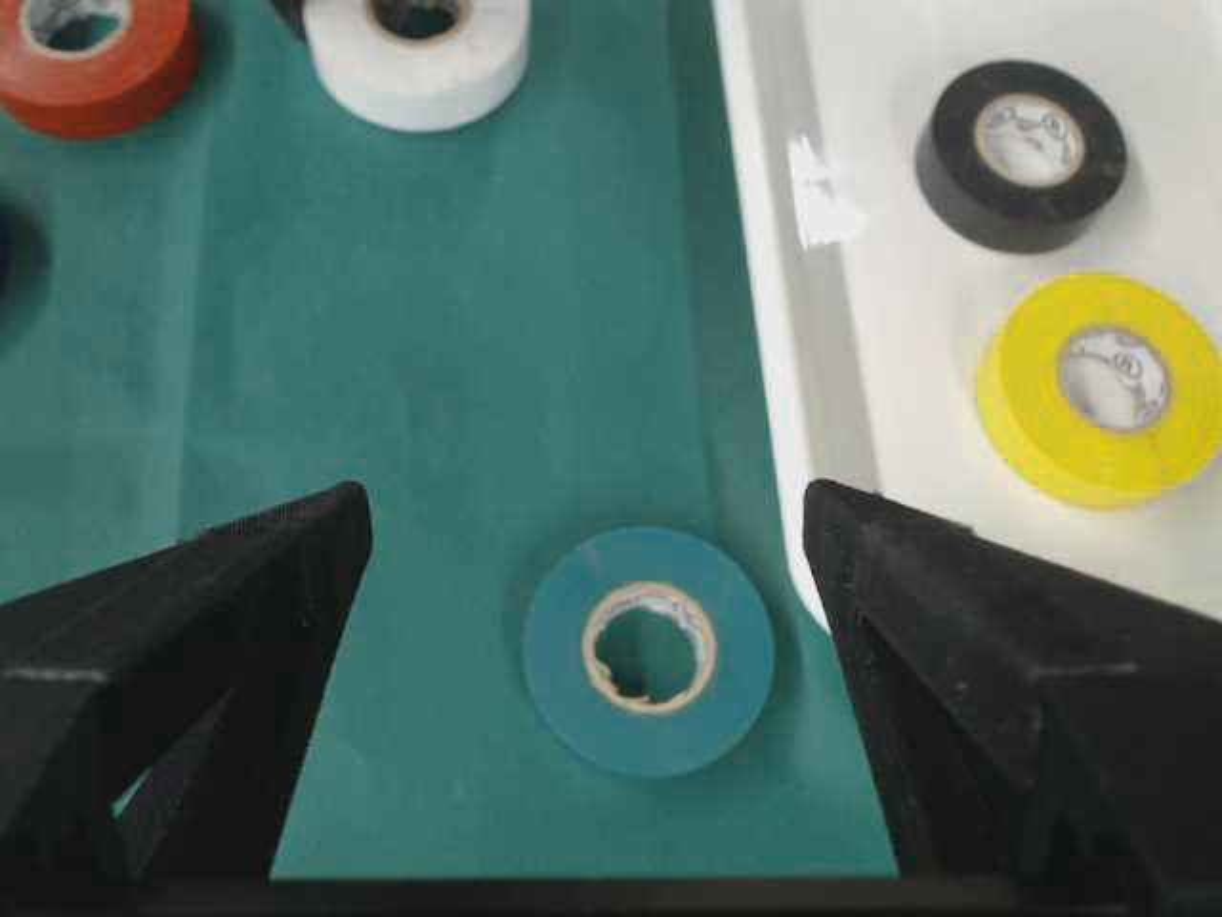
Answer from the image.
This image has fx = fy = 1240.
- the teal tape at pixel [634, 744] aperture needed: 6.9 cm
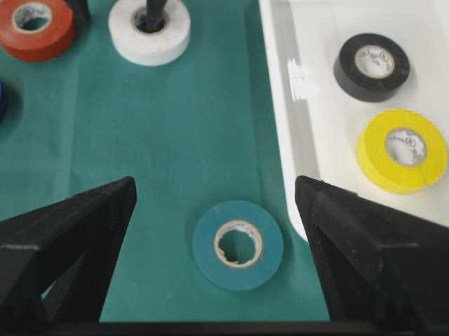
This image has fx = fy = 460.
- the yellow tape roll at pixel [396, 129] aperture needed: 7.2 cm
